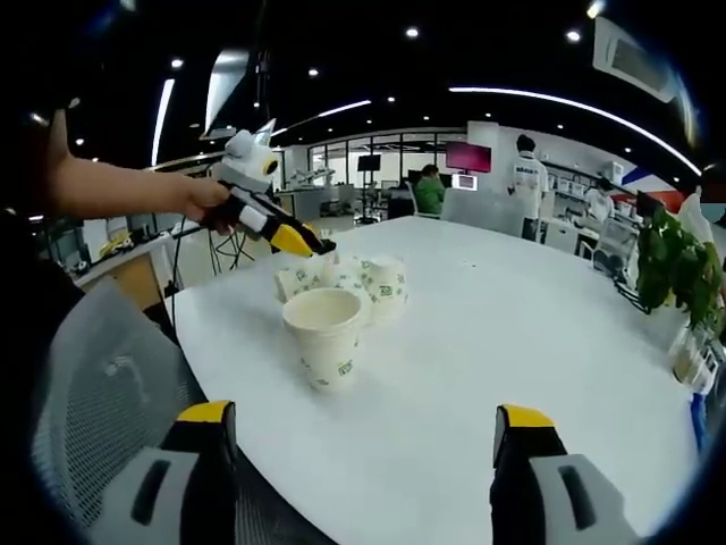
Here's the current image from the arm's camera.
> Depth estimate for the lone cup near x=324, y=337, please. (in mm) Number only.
197
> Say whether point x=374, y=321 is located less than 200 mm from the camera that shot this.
nope
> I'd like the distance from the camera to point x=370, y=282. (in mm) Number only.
353
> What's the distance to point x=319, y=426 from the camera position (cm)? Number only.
19.9
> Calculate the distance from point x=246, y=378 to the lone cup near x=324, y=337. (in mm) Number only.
134
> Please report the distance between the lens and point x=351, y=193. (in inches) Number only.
187.1
